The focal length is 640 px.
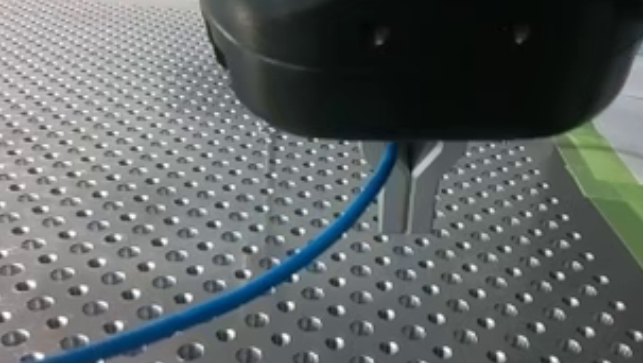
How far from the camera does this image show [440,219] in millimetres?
328

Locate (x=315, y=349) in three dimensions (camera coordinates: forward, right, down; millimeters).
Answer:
(231, -2, 60)

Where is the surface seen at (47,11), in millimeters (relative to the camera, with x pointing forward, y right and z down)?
(678, -278, -172)

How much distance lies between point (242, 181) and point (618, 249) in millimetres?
198

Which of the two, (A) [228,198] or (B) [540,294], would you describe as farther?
(A) [228,198]

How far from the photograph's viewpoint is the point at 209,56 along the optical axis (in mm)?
576

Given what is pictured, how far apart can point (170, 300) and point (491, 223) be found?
16.7 cm

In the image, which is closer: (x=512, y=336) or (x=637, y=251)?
(x=512, y=336)

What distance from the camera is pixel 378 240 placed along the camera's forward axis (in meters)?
0.310

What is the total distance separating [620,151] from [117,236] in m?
0.342

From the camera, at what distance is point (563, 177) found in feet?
1.285

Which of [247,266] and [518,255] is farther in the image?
[518,255]

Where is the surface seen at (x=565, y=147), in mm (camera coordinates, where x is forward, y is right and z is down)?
(438, 168, -23)

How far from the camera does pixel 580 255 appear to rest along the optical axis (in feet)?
1.006

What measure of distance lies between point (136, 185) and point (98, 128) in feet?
0.290

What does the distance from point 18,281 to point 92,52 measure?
1.130 feet

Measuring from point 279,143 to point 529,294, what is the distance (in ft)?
0.625

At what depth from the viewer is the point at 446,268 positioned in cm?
28.6

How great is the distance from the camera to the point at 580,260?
30.1cm

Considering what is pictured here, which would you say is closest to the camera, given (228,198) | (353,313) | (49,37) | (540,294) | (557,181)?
(353,313)

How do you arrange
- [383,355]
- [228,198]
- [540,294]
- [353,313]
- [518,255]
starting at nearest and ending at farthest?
[383,355] < [353,313] < [540,294] < [518,255] < [228,198]

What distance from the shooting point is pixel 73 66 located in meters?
0.520

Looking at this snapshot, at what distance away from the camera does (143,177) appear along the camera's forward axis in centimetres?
34.7
